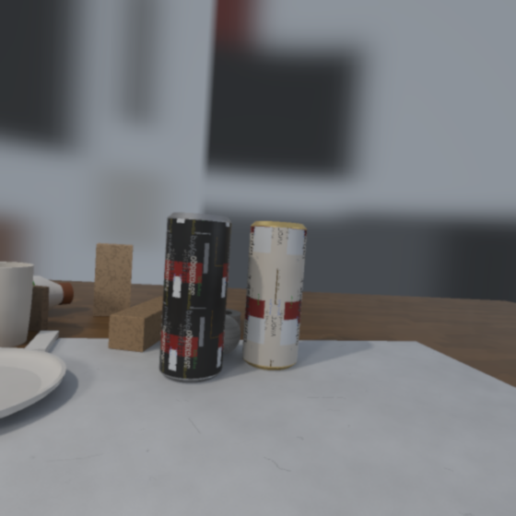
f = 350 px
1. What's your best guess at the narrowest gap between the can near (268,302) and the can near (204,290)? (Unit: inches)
1.0 inches
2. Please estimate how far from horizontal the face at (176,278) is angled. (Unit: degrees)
90°
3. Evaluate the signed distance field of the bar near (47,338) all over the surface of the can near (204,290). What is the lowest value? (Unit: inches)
4.3 inches
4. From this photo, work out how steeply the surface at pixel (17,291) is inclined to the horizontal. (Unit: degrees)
88°
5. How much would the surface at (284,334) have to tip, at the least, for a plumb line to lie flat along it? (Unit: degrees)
0°
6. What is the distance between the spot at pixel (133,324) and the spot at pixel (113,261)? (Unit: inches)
6.6 inches
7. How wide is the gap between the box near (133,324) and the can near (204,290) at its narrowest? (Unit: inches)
1.6 inches
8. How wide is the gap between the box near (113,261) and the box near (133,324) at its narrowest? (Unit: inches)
2.2 inches
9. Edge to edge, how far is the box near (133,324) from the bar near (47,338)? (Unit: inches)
2.0 inches
